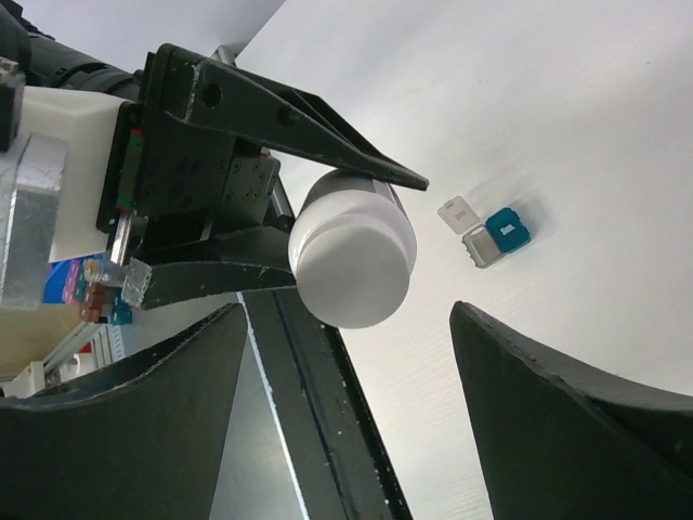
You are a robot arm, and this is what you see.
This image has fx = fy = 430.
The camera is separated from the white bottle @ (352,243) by fourteen centimetres.
